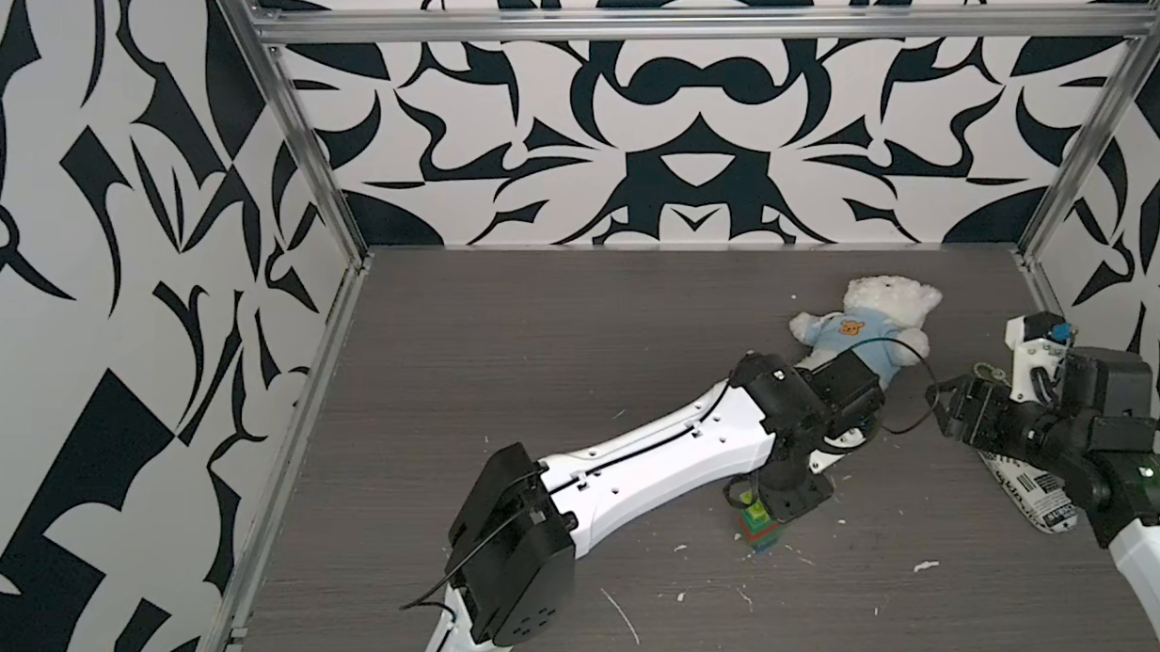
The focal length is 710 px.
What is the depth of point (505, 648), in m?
0.51
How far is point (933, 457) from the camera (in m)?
0.98
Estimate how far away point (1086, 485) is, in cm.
54.9
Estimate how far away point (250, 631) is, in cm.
84.3
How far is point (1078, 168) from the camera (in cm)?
112.0
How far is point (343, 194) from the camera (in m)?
1.18
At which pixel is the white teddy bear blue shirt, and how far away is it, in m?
(878, 323), 1.014 m
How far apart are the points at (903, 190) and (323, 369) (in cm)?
99.2
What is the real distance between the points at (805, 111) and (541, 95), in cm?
39.7
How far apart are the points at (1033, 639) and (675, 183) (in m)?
0.80
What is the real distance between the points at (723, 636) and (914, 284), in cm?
56.6
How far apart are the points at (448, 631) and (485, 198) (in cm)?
77.7
